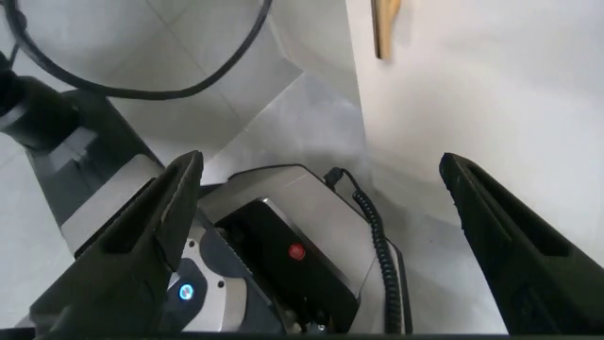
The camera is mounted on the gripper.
| farthest of the surface at (33, 23) and the surface at (259, 152) | surface at (259, 152) |
| measured depth of the surface at (323, 27) (centimeters) | 58.1 |
| viewer distance to the surface at (86, 17) (centimeters) | 51.9 |
| the surface at (45, 165) z distance from camera (centimeters) | 41.2 |
| the surface at (271, 25) camera depth (centimeters) | 76.8 |
| measured depth of the surface at (42, 160) (centimeters) | 41.6 |
